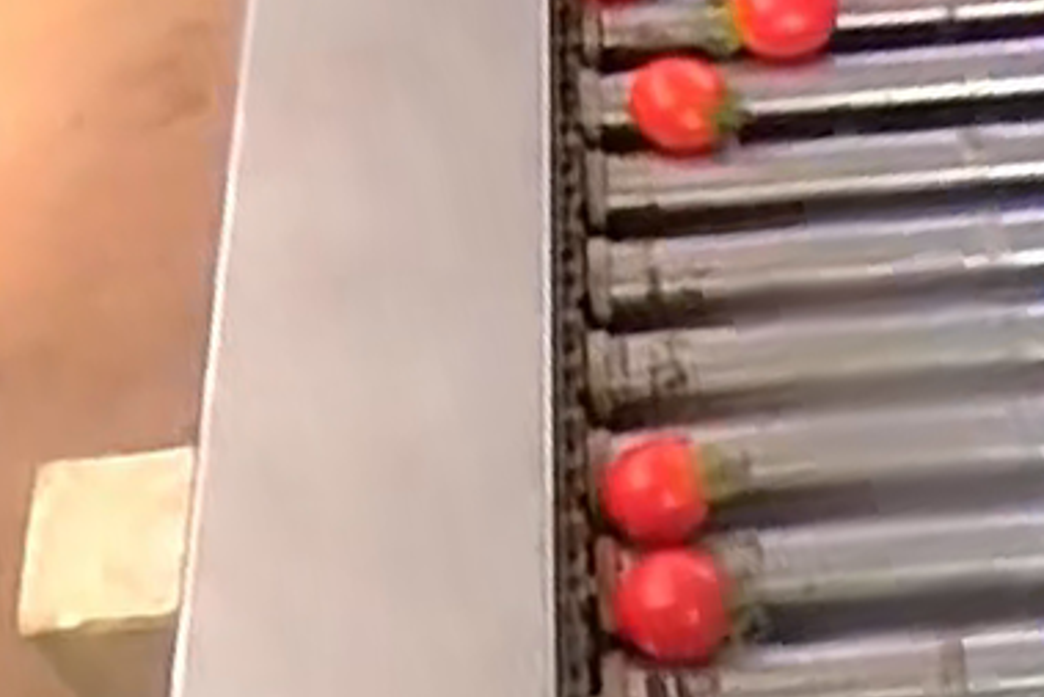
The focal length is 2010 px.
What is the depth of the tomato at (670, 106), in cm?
58.1
